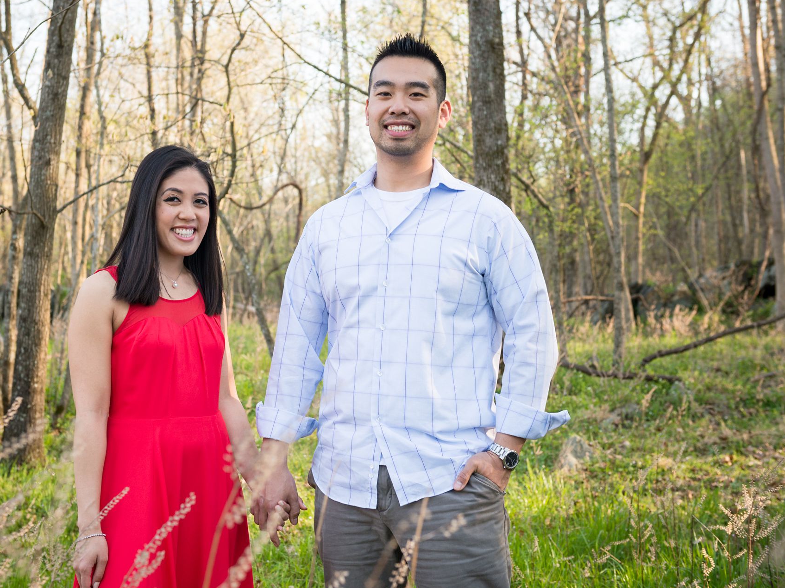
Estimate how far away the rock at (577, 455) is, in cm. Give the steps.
Opposite edges: (557, 469), (586, 441)
True size ≈ 31.0 cm
Apparent size = sqrt((586 - 557)^2 + (469 - 441)^2) = 40 px
Focal length ≈ 690 px
Depth = focal length * true size / apparent size = 690 * 31.0 / 40 = 534.8 cm
